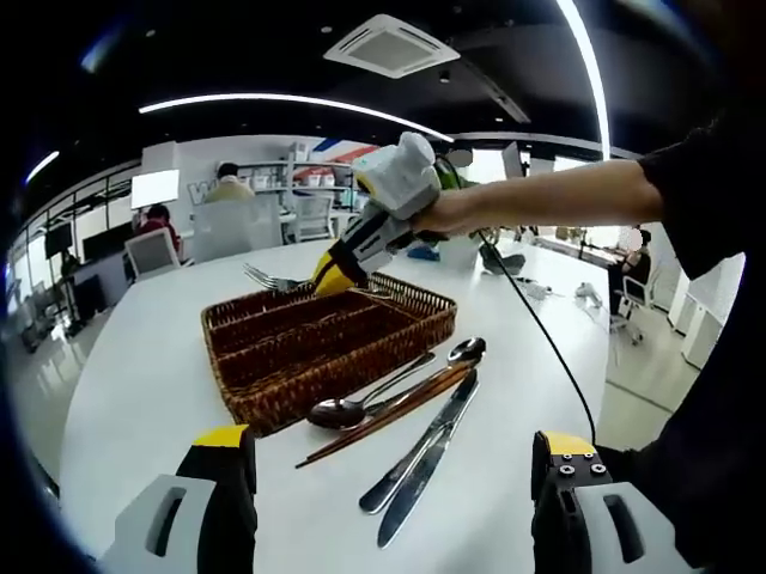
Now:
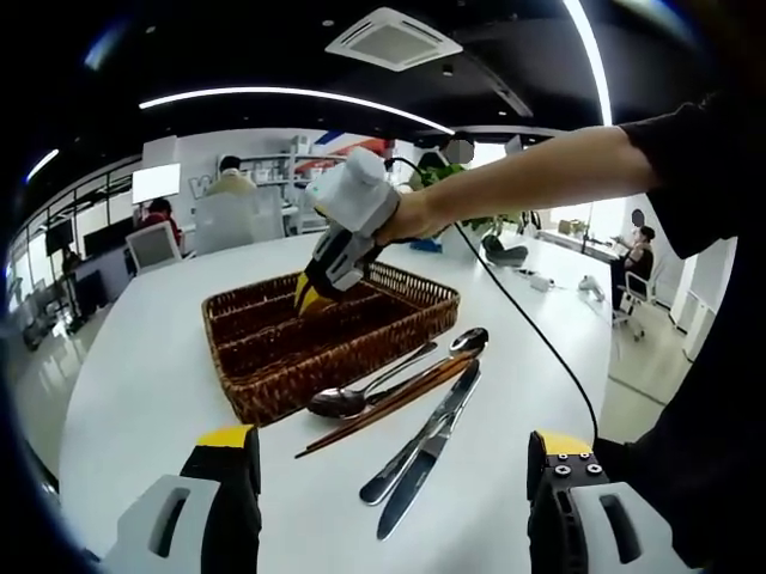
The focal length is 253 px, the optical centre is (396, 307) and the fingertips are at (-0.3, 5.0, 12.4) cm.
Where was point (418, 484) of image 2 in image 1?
[417, 493]
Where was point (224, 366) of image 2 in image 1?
[224, 377]
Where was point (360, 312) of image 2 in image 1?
[358, 323]
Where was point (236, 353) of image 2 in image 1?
[236, 364]
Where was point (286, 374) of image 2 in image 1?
[286, 386]
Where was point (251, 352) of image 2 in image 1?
[251, 362]
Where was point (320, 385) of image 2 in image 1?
[320, 395]
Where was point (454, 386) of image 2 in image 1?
[452, 396]
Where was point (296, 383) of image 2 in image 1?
[296, 394]
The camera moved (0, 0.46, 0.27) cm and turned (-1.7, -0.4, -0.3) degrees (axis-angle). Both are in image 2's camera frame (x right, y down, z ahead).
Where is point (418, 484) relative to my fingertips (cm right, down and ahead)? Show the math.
Match in image 1: (417, 493)
Lens distortion: too large to triangulate
Depth ≈ 16.1 cm
Right of the camera ≈ 1.7 cm
Down from the camera ≈ 13.8 cm
From the fingertips = (right, down, depth) − fingertips = (1.7, 13.8, 16.1) − (-0.3, 5.0, 12.4) = (2.0, 8.8, 3.7) cm
If I closed now, would that point be between the fingertips? no
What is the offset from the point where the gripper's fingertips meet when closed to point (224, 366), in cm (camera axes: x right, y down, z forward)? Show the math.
Match in image 1: (224, 377)
Lens distortion: too large to triangulate
Depth ≈ 22.3 cm
Right of the camera ≈ -18.7 cm
Down from the camera ≈ 6.4 cm
From the fingertips = (right, down, depth) − fingertips = (-18.7, 6.4, 22.3) − (-0.3, 5.0, 12.4) = (-18.4, 1.4, 9.9) cm
If I closed now, would that point be between the fingertips? no
